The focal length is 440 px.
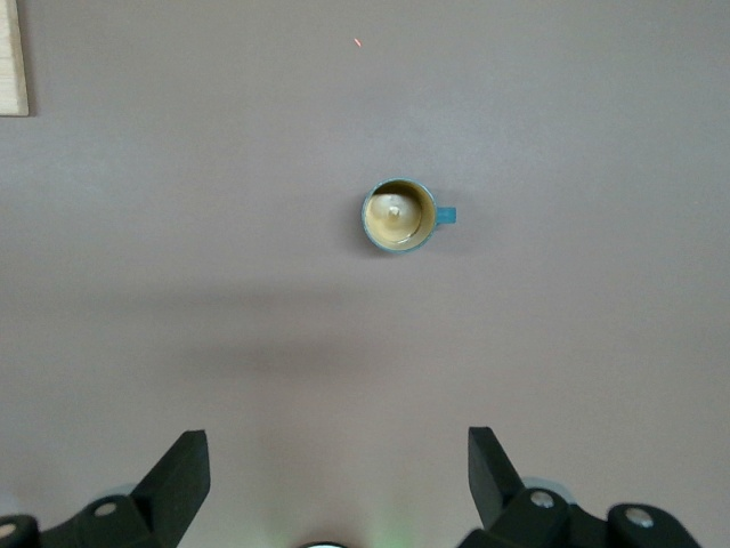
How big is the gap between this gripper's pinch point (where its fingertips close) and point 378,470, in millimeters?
513

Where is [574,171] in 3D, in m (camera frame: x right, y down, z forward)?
(0.265, -0.134, 0.564)

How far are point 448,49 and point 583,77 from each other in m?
0.172

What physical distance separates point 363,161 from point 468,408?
0.364 metres

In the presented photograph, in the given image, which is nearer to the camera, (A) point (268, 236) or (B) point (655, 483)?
(A) point (268, 236)

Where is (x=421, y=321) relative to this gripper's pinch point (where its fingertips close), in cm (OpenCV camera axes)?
(8.3, 0.1, 43.1)

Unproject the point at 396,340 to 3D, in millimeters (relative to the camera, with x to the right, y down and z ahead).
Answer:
(39, 88, 599)

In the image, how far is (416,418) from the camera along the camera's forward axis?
0.615 metres

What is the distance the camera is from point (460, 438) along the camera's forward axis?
2.033ft

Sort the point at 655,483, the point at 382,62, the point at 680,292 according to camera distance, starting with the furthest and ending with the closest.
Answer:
the point at 655,483 → the point at 680,292 → the point at 382,62

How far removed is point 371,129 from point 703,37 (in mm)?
422

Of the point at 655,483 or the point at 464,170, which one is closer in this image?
the point at 464,170

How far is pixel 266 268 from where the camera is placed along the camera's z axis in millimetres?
584

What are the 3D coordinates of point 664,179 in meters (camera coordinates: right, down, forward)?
(0.383, -0.124, 0.565)

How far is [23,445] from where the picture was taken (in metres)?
0.623

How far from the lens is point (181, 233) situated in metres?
0.577

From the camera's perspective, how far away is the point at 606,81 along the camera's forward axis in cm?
54.7

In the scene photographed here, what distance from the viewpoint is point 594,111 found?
0.553 m

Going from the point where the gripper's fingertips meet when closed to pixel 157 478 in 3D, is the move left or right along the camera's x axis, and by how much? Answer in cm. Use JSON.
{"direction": "left", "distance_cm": 4.6}

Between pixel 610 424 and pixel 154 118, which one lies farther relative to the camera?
pixel 610 424

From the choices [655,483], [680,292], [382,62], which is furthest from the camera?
[655,483]

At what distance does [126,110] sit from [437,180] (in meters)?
0.405

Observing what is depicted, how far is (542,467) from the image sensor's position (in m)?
0.626

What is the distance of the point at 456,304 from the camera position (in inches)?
23.26

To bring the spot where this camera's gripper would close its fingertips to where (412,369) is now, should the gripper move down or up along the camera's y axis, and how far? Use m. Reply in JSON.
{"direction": "down", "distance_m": 0.068}

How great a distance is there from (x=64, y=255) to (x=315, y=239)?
33.6 centimetres

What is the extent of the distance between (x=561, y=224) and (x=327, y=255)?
30.8cm
